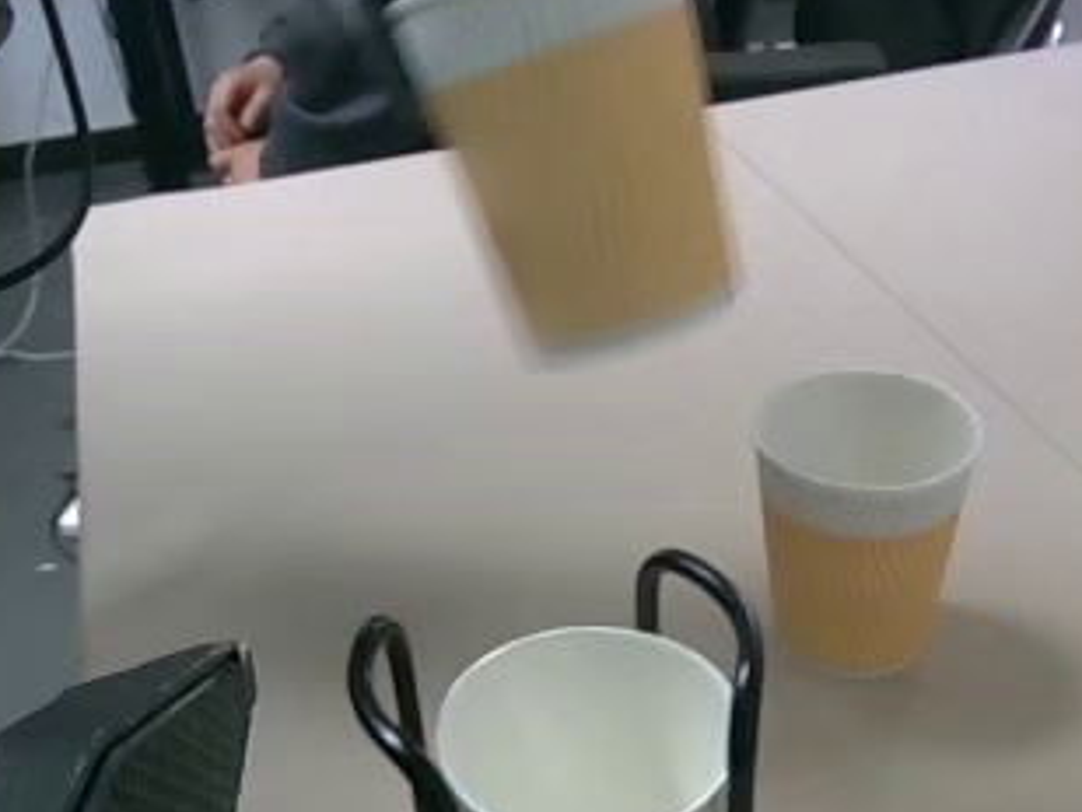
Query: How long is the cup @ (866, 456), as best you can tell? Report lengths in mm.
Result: Looks like 99 mm.
